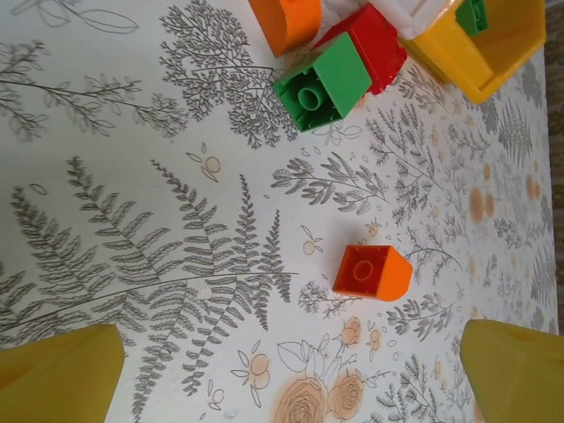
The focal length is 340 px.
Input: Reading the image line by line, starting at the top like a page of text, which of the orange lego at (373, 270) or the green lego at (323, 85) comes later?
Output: the orange lego
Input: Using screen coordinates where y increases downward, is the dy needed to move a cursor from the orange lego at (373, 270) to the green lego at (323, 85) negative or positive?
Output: negative
